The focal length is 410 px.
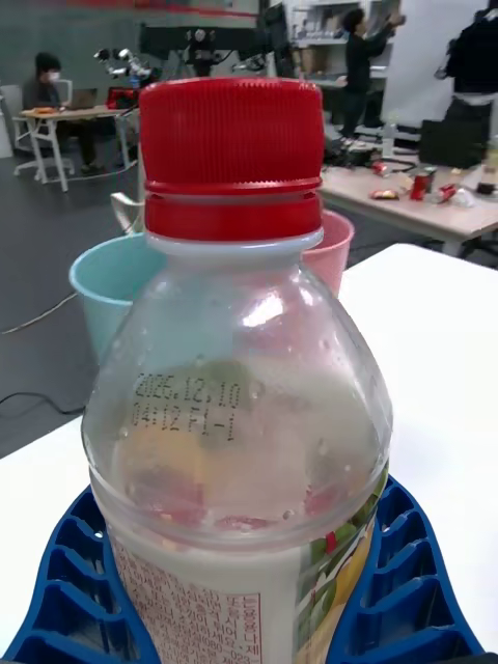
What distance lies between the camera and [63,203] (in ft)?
13.51

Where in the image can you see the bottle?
[239, 415]

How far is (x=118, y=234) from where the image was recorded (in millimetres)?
3360

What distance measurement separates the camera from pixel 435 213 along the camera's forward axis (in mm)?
1525

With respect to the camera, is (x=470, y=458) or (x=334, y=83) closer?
(x=470, y=458)

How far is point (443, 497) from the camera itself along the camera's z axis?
0.43 meters

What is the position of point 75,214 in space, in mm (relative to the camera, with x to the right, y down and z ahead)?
(-1624, -1135, 3834)

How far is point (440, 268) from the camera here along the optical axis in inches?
35.52

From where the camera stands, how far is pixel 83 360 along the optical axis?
200.1 cm

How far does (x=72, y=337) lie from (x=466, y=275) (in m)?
1.91

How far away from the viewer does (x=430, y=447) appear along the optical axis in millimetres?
483

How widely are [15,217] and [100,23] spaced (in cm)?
410.6

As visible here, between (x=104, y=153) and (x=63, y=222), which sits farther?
(x=104, y=153)

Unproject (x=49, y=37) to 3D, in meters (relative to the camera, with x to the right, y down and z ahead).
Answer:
(-2.716, -4.078, 5.543)

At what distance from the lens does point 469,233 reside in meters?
1.37

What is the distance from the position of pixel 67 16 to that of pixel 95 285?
719.6cm

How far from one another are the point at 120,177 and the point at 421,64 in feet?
13.96

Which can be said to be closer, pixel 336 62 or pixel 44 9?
pixel 44 9
